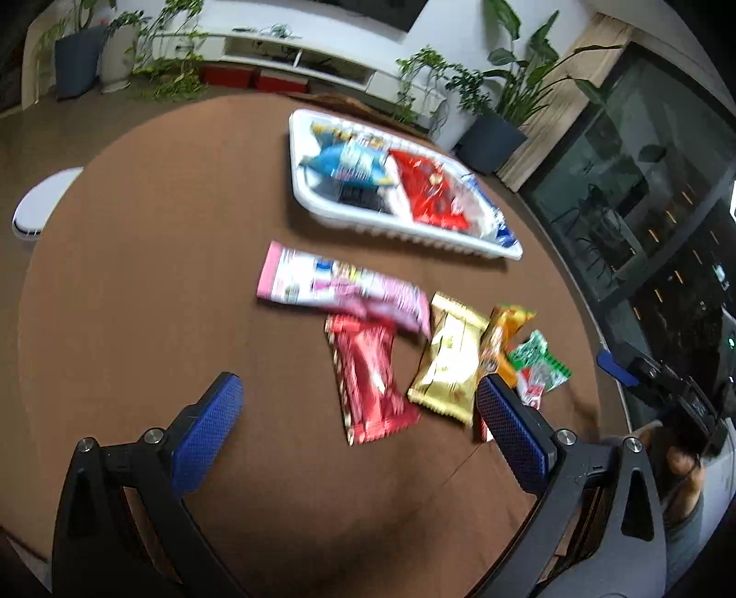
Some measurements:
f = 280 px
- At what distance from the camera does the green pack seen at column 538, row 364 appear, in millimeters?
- 228 mm
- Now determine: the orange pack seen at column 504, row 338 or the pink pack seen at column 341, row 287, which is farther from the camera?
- the orange pack
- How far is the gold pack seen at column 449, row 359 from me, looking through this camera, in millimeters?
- 185 mm
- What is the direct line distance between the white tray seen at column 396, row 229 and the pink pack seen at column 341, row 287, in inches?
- 3.4 in
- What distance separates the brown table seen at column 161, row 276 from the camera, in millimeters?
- 149 mm
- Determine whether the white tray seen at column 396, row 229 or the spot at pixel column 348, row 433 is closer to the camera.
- the spot at pixel column 348, row 433
